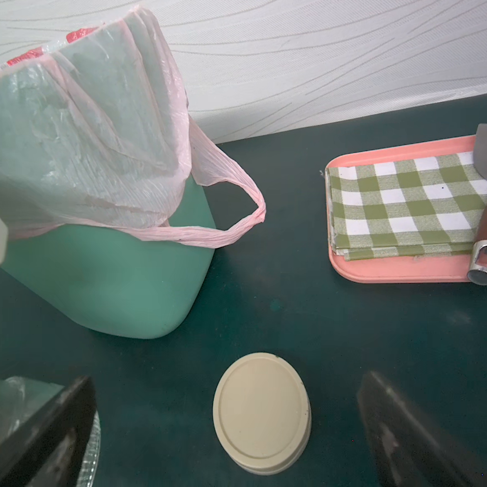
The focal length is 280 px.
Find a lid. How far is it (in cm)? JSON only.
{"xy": [260, 409], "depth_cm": 22.9}
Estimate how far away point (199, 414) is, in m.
0.26
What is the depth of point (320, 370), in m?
0.25
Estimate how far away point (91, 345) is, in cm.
34.4
